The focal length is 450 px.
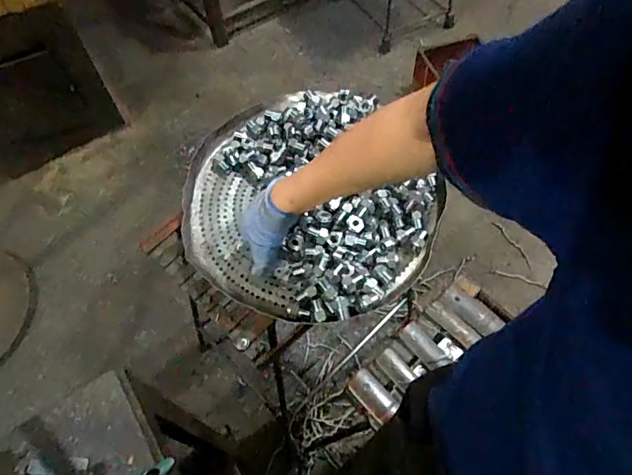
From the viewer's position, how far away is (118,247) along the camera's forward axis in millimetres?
1460

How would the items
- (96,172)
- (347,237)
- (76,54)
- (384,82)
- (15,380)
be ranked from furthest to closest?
(384,82)
(96,172)
(76,54)
(15,380)
(347,237)

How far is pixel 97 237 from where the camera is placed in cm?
146.8

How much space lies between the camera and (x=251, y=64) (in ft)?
6.172

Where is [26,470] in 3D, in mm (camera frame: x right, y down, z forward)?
(-292, 234, 453)

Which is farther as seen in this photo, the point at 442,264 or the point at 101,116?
the point at 101,116

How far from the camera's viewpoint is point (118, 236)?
1.483m

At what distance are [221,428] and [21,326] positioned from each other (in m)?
0.660

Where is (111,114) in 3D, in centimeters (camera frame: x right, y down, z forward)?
(-74.4, -44.7, 164.0)

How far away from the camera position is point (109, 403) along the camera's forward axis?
0.484 meters

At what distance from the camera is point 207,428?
1.148 meters

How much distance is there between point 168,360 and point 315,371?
1.401ft

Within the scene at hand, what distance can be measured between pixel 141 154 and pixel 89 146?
18.8 cm

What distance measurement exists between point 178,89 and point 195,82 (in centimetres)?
7.5

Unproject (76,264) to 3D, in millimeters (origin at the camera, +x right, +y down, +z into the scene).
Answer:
(-746, 84, 1402)

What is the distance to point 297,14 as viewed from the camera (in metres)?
2.108

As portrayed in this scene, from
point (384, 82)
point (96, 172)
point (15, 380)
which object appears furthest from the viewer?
point (384, 82)

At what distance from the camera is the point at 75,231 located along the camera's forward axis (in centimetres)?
147.0

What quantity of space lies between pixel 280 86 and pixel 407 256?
1.457 meters

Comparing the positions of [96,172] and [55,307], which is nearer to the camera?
[55,307]

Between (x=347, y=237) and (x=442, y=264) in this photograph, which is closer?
(x=347, y=237)

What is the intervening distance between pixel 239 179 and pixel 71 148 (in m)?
1.248

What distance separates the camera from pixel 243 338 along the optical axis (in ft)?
1.927
